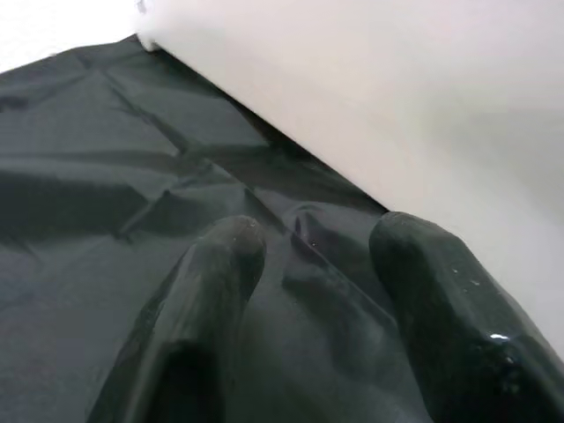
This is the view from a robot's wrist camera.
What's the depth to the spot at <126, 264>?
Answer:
8.3 inches, roughly.
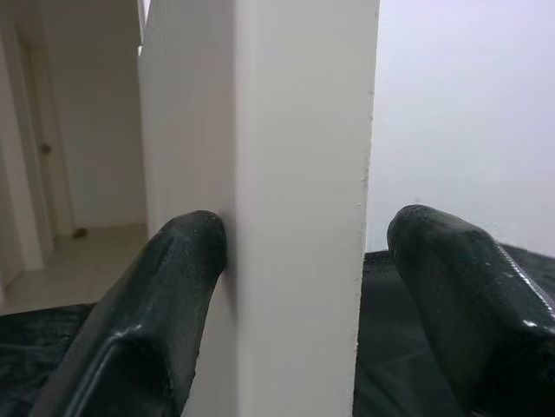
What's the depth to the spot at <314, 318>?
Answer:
3.6 inches, roughly.
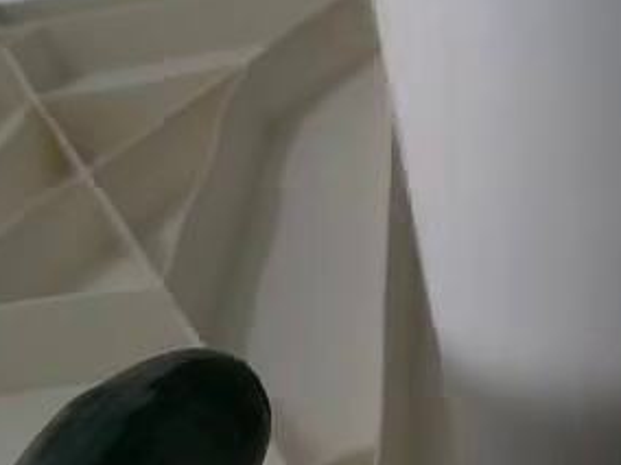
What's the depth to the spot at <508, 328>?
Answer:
2.3 inches, roughly.
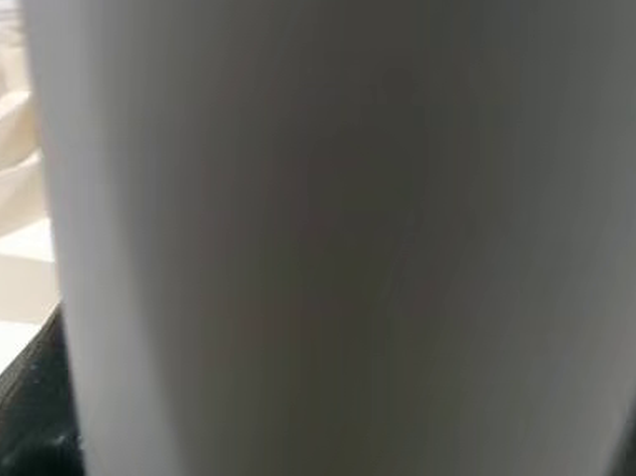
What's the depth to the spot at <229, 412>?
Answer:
2.4 inches, roughly.
